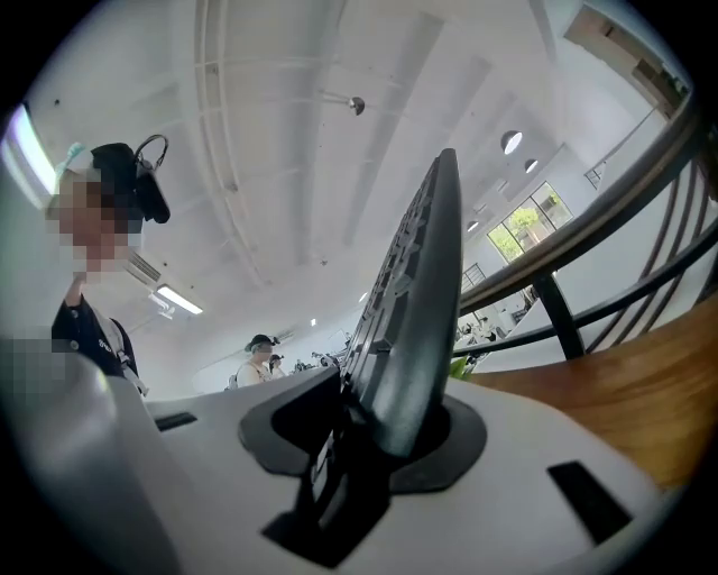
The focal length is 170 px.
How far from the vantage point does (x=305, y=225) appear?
3264 mm

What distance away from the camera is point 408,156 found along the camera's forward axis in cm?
300.6

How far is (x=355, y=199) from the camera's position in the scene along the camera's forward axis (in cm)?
341.8

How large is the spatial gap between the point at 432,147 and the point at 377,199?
171.8 centimetres

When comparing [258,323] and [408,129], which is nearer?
[408,129]

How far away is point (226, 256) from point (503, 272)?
12.018ft

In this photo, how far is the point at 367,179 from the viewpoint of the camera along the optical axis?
310.5cm

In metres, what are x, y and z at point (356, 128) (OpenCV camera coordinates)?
(-0.121, -2.427, 2.077)

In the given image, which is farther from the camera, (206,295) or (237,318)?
(237,318)

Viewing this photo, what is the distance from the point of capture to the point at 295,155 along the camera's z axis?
197.9cm

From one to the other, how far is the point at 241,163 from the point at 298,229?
1723 mm

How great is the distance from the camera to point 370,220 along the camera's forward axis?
13.983 feet

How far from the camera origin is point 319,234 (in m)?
3.71

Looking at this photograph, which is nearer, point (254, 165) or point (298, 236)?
point (254, 165)

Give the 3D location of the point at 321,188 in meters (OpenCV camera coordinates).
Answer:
(-0.759, -1.728, 2.739)

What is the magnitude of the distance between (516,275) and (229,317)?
5.38 meters

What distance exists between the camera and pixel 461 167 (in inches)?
137.23
